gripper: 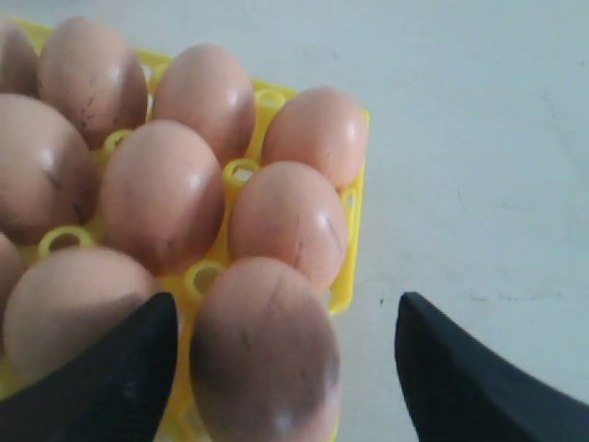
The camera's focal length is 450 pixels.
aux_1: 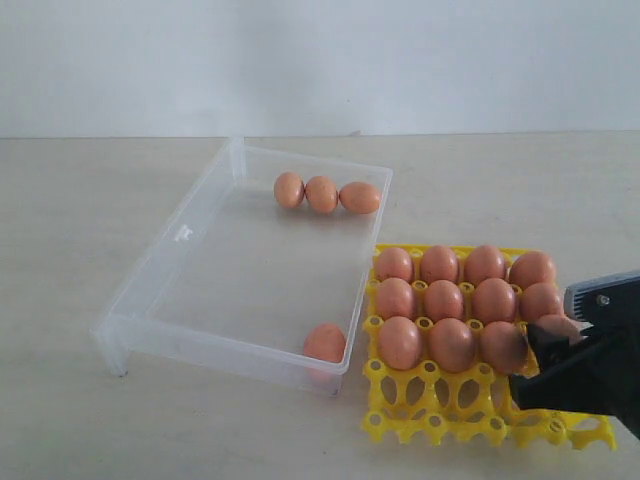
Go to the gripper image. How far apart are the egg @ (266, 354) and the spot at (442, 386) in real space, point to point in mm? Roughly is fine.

39 mm

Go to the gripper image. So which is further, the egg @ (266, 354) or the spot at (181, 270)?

The spot at (181, 270)

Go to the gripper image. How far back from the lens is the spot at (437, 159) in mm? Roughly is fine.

281 mm

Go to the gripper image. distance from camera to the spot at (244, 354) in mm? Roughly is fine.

107 mm

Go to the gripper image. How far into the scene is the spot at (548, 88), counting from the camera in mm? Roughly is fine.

353 mm

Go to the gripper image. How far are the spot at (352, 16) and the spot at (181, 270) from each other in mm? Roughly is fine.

281 mm

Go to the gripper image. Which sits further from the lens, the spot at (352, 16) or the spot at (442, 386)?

The spot at (352, 16)

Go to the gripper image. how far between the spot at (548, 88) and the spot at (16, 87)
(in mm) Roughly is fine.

353 mm

